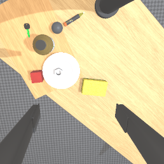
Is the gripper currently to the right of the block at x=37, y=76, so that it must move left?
yes

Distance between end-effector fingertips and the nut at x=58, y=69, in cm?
38.6 cm

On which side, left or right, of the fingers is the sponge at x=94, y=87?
right

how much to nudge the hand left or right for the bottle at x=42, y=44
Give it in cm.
8.0 cm to the left

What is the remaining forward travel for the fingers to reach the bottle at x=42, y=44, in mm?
261 mm

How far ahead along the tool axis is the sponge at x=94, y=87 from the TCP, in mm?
372 mm

